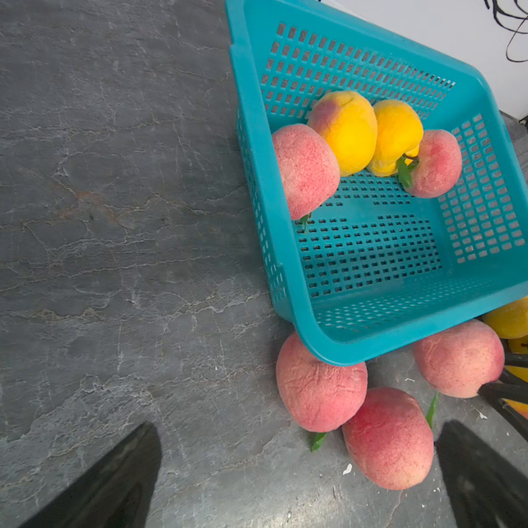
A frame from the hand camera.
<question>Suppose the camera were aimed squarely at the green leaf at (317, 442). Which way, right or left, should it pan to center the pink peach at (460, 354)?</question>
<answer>Right</answer>
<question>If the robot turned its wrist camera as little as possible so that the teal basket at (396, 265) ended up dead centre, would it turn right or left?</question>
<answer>Right</answer>
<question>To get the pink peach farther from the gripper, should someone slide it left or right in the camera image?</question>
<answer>Right</answer>
